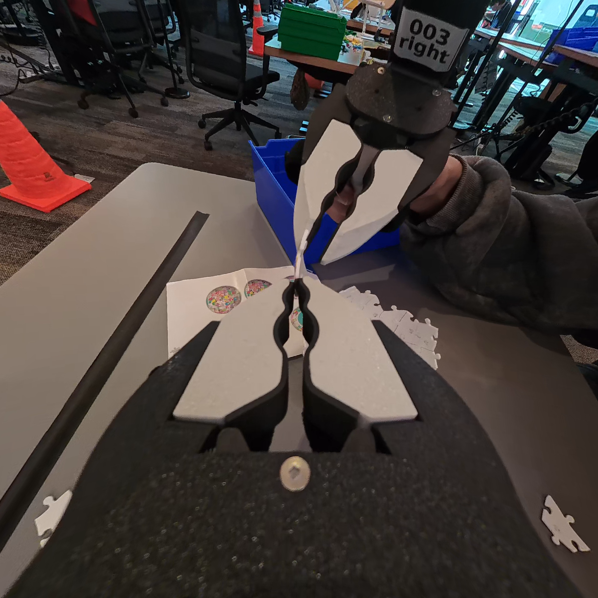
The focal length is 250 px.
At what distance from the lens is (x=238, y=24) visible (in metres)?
1.428

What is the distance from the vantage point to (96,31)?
1.765m

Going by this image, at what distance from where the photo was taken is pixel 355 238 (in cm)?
14.9

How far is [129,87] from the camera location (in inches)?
95.85

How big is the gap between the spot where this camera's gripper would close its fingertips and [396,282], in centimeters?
30.0

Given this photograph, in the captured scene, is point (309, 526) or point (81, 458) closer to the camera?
point (309, 526)

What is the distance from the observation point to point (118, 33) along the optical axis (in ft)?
6.082

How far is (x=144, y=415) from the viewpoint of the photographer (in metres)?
0.063

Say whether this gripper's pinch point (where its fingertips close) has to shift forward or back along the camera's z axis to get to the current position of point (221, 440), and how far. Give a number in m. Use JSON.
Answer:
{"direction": "back", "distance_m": 0.086}

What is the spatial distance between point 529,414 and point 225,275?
0.419 meters

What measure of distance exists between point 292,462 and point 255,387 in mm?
24

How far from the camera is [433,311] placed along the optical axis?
373 mm

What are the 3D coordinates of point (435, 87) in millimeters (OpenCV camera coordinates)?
(93, -144, 171)

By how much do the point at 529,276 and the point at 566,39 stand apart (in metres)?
2.959

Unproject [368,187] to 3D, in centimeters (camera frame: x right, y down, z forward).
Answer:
(4.2, -6.8, 15.3)

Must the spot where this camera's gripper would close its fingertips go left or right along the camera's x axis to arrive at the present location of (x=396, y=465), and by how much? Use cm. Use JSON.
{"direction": "right", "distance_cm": 2.1}

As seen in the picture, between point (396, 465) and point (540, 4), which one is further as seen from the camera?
point (540, 4)

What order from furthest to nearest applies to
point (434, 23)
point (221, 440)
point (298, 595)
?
point (434, 23) → point (221, 440) → point (298, 595)

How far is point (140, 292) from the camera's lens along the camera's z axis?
326mm

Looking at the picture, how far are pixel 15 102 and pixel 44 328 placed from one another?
10.105 ft

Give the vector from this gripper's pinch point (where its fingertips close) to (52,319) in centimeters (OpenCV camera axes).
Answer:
(-28.2, 3.3, 14.5)

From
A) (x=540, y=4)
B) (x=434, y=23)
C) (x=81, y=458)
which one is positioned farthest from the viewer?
(x=540, y=4)

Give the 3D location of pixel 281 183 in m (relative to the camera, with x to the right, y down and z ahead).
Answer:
(-0.034, -0.221, 0.481)

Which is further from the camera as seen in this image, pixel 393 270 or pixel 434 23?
pixel 393 270

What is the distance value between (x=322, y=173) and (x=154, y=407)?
0.148m

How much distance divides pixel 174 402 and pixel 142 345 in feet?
0.862

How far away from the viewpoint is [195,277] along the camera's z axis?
352 mm
